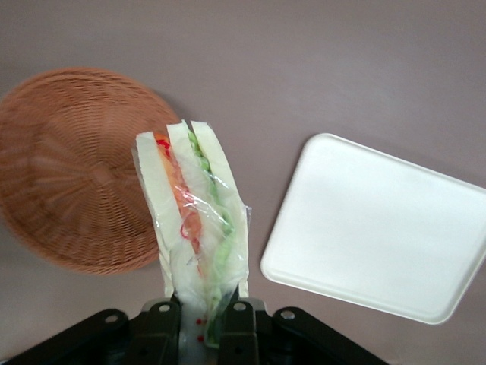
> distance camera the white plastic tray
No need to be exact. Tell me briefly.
Relative to the camera, the white plastic tray sits at a depth of 20in.
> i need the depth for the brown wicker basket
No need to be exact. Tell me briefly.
The range from the camera to the brown wicker basket is 18in.
